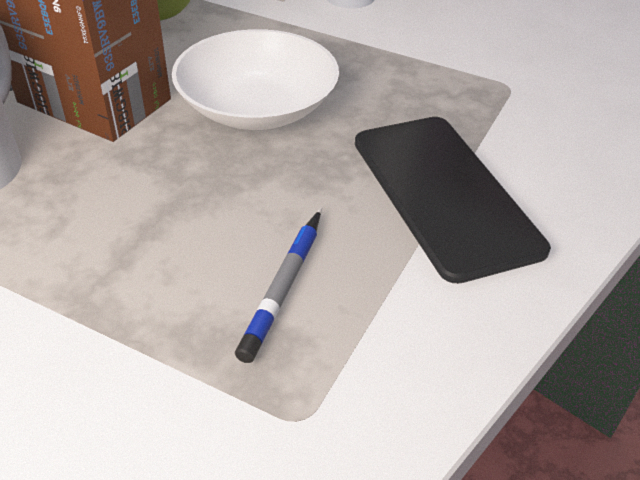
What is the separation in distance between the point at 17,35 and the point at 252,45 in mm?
173

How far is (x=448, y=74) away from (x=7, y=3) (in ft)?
1.088

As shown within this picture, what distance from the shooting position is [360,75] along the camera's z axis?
23.20 inches

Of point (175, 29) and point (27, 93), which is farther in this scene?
point (175, 29)

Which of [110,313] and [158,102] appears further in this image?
[158,102]

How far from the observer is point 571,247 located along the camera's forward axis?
0.451 metres

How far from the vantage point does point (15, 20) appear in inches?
19.27

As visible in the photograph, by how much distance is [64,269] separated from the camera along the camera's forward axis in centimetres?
42.8

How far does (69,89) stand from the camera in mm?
505

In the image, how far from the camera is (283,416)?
1.181ft

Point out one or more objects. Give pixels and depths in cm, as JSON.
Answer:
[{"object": "bowl", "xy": [255, 77], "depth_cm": 57.5}, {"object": "pen", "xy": [277, 292], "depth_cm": 40.4}]

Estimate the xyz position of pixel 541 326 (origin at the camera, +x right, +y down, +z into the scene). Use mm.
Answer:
(123, 48, 405)

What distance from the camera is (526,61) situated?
2.007 feet

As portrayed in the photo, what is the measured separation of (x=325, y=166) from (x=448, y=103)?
125mm

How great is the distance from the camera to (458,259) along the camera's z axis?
42.9 cm

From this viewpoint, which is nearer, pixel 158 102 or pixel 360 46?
pixel 158 102

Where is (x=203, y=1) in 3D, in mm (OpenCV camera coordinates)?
(-108, -222, 677)
